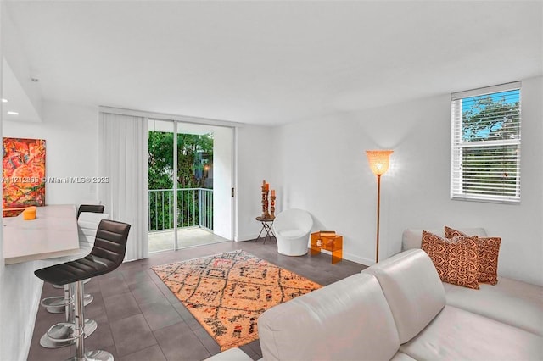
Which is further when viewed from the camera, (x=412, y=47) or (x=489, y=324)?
(x=412, y=47)

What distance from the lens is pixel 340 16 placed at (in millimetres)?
1885

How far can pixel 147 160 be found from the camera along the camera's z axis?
487cm

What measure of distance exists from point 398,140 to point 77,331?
4154mm

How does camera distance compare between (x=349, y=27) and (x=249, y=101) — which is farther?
(x=249, y=101)

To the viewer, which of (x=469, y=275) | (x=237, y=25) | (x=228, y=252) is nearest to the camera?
(x=237, y=25)

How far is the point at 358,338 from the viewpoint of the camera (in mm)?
1420

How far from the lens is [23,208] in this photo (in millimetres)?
3867

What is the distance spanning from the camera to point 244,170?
6.11 metres

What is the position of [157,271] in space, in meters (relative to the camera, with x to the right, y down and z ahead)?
(-1.64, 1.31, 4.17)

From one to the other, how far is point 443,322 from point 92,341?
110 inches

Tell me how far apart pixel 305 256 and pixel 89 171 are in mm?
3697

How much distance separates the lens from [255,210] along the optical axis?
6.30 meters

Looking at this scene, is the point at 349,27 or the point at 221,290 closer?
the point at 349,27

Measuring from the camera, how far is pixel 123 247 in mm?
2270

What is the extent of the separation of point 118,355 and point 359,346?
1.97 m

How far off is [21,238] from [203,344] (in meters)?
1.61

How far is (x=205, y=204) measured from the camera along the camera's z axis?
6949 millimetres

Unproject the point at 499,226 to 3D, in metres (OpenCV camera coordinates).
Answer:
(2.49, 0.51, 3.17)

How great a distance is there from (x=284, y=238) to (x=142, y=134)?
2.96 m

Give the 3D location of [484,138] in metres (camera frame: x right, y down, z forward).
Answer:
(2.45, -0.48, 3.34)

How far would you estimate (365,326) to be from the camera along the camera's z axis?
1475mm

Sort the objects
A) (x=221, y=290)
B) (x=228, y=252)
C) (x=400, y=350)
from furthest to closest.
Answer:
1. (x=228, y=252)
2. (x=221, y=290)
3. (x=400, y=350)
